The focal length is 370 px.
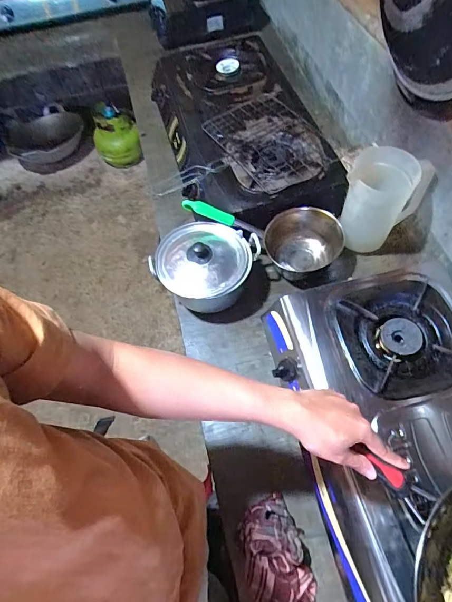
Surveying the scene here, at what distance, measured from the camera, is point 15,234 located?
75.82 inches

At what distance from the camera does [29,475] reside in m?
0.246

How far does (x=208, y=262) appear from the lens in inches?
30.69

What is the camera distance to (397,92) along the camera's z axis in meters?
0.818

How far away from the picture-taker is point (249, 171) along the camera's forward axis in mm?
891

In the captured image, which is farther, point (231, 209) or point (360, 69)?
point (360, 69)

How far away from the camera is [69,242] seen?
184.5cm

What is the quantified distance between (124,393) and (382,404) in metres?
0.440

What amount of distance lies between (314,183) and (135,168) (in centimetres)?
136.9

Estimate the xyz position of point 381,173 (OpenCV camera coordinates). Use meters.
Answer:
(0.338, -0.278, 0.806)

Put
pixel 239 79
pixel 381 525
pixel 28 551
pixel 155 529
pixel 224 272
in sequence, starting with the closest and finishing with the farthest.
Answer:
pixel 28 551 < pixel 155 529 < pixel 381 525 < pixel 224 272 < pixel 239 79

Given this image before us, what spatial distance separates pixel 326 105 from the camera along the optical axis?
1.178 m

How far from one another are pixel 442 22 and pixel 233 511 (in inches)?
34.01

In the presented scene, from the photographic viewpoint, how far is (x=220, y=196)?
89.5 centimetres

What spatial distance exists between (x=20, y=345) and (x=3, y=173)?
2.400 metres

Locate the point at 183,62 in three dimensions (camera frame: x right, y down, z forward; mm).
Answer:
(-128, -715, 1107)

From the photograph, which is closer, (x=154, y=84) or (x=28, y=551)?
(x=28, y=551)

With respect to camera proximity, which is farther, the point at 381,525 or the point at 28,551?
the point at 381,525

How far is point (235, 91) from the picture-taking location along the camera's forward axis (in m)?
1.087

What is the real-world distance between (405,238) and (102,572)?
918 millimetres

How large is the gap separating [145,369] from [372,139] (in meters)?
0.963

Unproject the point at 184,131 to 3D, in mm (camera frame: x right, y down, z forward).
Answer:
(-114, -464, 1013)

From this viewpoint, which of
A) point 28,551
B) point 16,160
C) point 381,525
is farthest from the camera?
point 16,160
